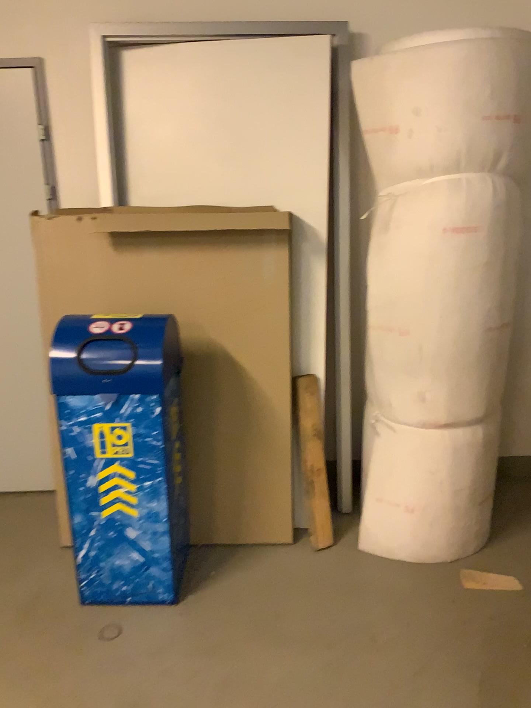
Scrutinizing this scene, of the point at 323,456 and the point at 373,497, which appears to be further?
the point at 323,456

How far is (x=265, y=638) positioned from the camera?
2.05m

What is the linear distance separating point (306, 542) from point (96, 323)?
1329 mm

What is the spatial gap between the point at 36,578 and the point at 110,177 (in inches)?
65.7

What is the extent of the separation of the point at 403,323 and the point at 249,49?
126 cm

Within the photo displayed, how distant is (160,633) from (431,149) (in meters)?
1.93

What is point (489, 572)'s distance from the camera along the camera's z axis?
2340mm

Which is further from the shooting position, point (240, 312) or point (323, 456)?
point (323, 456)

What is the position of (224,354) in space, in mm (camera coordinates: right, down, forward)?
(-166, 32, 2424)

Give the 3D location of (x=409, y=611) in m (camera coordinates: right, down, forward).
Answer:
(0.53, 0.97, 2.16)

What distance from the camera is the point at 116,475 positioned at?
2.05m

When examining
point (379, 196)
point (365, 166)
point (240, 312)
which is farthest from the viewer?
point (365, 166)

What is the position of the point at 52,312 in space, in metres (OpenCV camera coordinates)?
(-0.86, -0.14, 2.39)

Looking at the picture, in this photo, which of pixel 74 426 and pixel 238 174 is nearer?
pixel 74 426

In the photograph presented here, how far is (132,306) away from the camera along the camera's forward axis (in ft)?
7.84

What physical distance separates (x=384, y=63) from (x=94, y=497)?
1.80 meters

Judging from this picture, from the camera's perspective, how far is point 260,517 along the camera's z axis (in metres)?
2.55

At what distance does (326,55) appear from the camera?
2.33 meters

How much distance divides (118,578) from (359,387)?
1.45m

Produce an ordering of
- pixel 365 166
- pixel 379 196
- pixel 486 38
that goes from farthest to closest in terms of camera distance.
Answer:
pixel 365 166, pixel 379 196, pixel 486 38

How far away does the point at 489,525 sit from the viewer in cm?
269

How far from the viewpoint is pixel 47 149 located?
2568 millimetres

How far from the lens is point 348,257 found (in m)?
2.78
